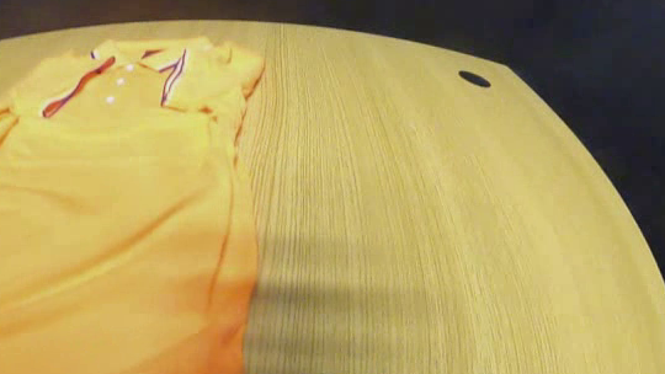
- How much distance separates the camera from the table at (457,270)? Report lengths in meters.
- 0.258 meters
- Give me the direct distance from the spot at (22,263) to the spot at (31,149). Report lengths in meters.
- 0.150 meters
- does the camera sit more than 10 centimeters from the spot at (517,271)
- yes
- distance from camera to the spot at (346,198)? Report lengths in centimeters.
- 29.3 centimeters
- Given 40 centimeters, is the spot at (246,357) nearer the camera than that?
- yes
